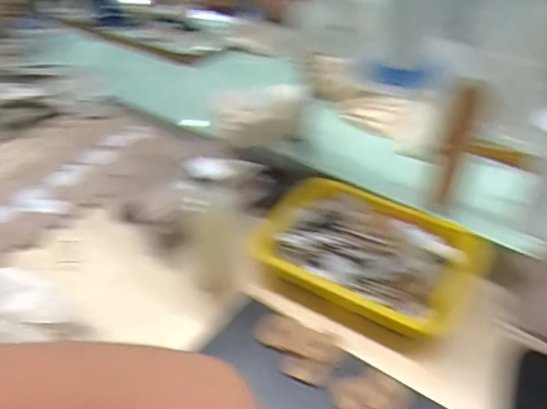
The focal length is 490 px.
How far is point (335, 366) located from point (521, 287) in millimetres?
242

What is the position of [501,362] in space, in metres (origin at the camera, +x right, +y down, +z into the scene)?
(0.244, 0.169, 0.528)

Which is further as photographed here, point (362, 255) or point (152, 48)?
point (152, 48)

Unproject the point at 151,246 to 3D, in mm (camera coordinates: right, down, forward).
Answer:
(-168, 58, 664)

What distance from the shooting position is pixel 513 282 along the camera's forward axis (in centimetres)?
58.8

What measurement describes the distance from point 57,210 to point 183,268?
0.779ft

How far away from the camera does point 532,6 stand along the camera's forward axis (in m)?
0.716

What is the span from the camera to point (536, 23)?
73.1 cm

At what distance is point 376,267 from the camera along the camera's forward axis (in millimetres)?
622

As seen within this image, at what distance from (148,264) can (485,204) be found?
1.598 ft

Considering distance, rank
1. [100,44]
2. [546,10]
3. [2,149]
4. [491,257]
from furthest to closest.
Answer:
[100,44] → [2,149] → [546,10] → [491,257]

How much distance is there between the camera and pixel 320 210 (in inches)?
26.86

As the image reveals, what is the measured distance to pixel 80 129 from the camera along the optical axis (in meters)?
0.925

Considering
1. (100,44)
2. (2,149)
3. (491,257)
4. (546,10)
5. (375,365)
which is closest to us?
(375,365)

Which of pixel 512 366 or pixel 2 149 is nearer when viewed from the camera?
pixel 512 366

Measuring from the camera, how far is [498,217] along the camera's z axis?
714mm

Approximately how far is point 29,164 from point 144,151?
0.622 feet

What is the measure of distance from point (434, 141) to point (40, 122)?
2.372 feet

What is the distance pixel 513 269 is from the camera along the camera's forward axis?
604 mm

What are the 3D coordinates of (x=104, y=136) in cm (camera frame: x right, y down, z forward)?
(-32.2, -13.0, 91.8)

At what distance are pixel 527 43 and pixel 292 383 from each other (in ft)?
2.020

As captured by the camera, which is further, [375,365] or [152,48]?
[152,48]

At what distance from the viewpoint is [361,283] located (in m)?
0.595
